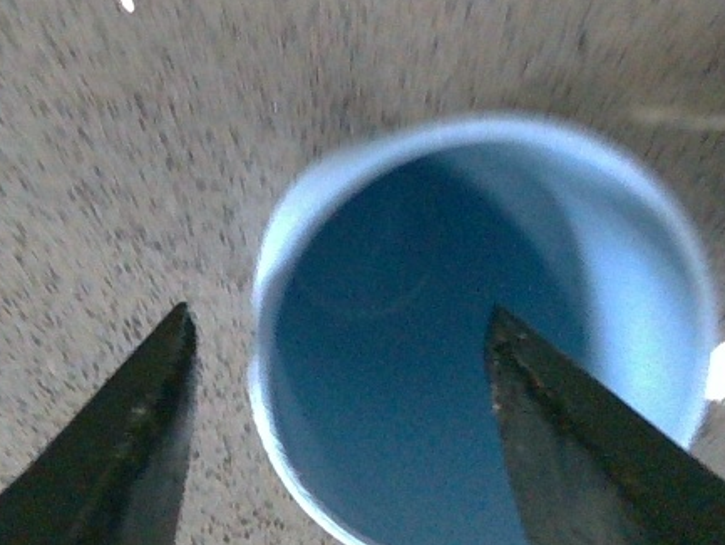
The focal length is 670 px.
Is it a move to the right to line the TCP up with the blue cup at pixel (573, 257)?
yes

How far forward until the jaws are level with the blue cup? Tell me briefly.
About 2.7 cm.

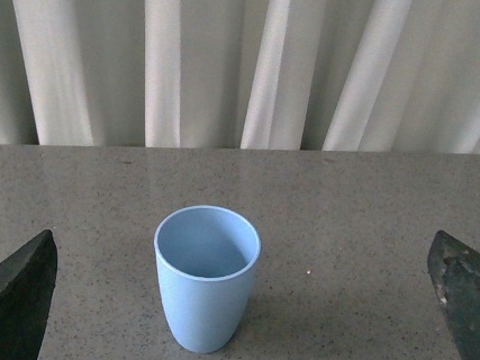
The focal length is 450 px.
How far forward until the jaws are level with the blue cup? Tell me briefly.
About 21.8 cm.

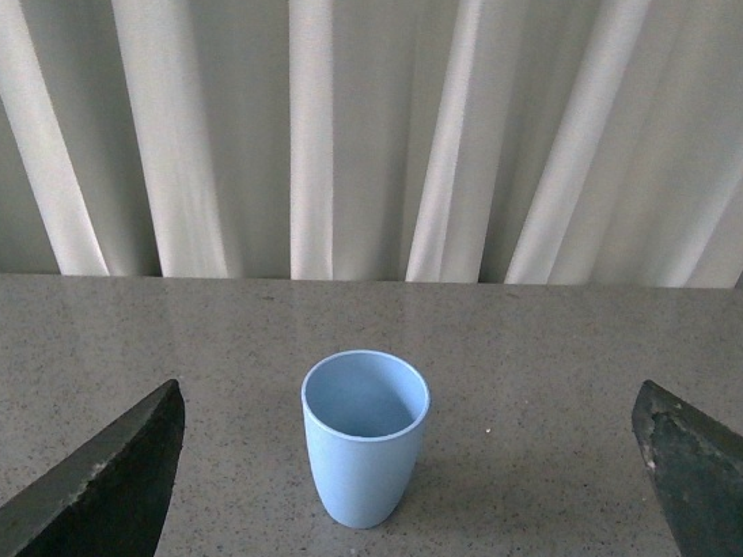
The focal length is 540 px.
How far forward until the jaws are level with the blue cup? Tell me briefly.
About 21.8 cm.

